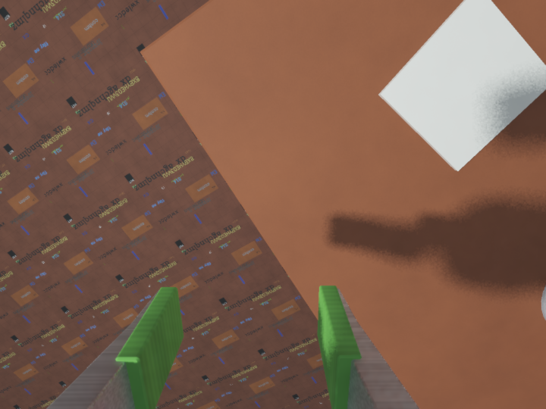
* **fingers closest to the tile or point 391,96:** Point 391,96
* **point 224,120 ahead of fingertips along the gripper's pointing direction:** 4.4 in
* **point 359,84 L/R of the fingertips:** Right
